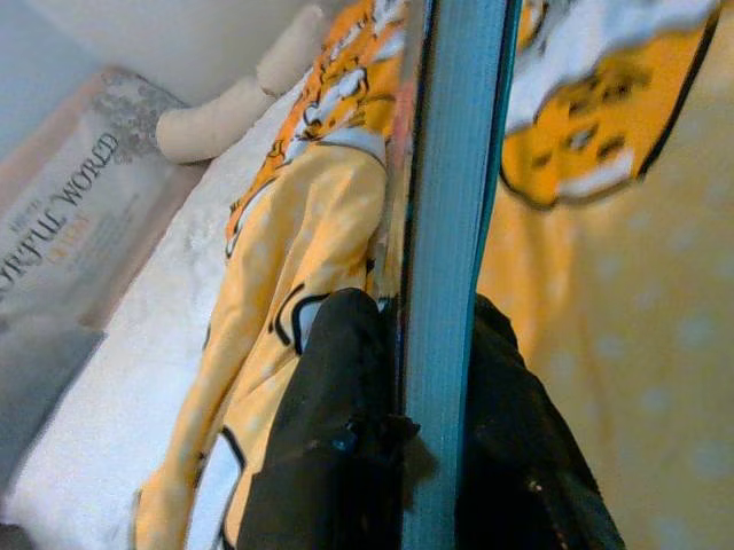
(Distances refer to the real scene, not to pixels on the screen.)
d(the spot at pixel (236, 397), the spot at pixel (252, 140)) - 101.7 cm
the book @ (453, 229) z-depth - 6.3 cm
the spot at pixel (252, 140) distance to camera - 120.3 cm
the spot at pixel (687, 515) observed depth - 13.9 cm
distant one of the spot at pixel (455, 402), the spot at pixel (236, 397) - The spot at pixel (236, 397)
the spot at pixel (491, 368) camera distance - 6.9 cm
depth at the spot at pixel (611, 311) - 18.8 cm
